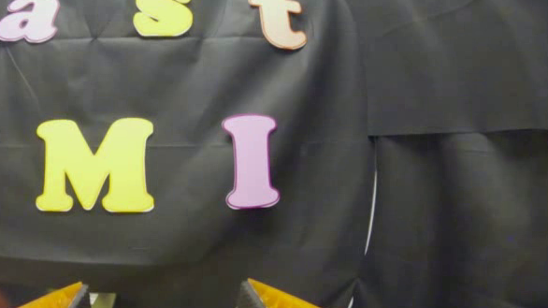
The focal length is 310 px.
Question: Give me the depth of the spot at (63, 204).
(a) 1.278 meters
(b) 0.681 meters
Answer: b

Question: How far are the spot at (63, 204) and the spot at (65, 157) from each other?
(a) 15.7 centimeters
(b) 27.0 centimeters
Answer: a

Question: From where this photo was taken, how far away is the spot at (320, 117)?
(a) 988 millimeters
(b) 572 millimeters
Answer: a

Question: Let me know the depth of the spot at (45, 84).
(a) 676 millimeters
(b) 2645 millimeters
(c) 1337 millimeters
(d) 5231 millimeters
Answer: a

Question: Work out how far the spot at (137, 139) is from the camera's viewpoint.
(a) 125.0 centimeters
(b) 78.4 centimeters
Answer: b

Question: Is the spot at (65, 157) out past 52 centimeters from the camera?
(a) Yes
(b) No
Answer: a

